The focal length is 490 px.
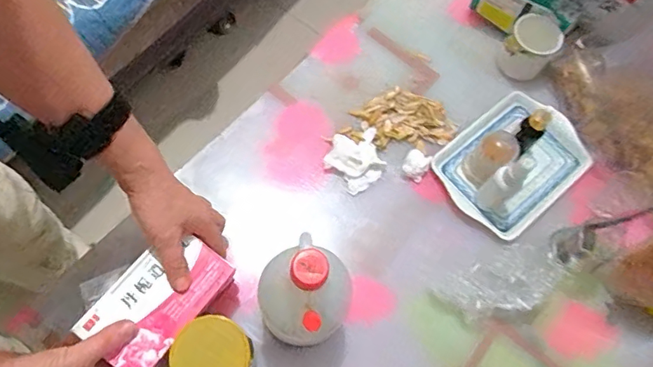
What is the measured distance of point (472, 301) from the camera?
543 millimetres

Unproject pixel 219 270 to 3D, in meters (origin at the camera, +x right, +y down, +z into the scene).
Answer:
(-0.108, 0.087, 0.495)

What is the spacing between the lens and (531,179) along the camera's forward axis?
644 millimetres

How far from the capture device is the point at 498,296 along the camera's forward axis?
21.31 inches

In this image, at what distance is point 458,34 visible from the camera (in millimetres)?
731

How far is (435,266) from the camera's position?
579 millimetres

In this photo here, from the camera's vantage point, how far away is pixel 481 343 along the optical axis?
0.560m

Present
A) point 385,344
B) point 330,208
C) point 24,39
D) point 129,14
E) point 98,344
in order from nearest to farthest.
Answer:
1. point 24,39
2. point 98,344
3. point 385,344
4. point 330,208
5. point 129,14

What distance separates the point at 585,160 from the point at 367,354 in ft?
1.256

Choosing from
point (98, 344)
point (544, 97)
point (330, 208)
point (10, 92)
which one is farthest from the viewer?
point (544, 97)

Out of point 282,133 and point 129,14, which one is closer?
point 282,133

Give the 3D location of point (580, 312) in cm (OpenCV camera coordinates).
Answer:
(30.2, 15.3, 58.4)

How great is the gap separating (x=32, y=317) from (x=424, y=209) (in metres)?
0.465

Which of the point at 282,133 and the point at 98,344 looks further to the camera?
the point at 282,133

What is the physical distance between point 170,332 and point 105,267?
0.149 meters

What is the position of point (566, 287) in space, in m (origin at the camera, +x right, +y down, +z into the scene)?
(0.284, 0.123, 0.582)

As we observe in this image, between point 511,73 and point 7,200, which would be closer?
point 7,200

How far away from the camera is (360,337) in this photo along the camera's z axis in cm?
55.1

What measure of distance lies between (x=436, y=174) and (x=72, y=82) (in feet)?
1.398

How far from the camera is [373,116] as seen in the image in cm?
65.7

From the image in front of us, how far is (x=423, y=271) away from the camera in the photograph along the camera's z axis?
1.893 ft

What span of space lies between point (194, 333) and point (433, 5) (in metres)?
0.574

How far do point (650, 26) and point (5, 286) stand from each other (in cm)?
108.0
